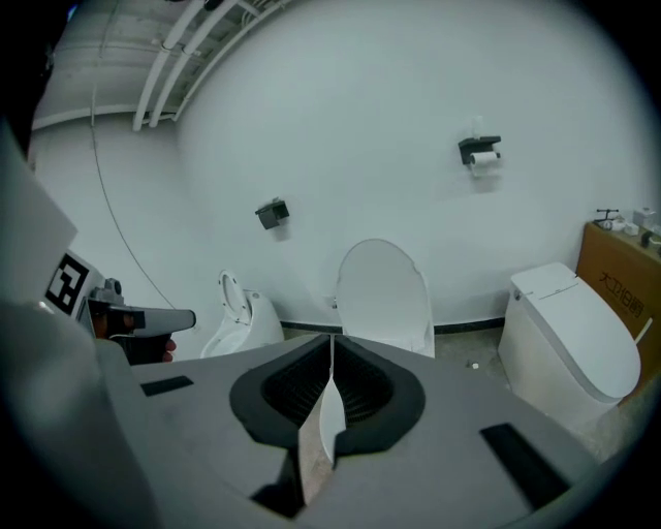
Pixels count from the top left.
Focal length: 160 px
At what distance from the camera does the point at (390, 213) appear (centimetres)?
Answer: 71.9 centimetres
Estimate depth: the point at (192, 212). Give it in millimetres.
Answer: 1281 millimetres
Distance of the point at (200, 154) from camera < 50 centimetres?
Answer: no
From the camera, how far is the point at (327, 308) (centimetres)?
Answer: 115.3 centimetres
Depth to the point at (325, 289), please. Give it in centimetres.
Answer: 107.8 centimetres
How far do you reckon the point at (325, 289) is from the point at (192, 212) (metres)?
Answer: 1.602 metres
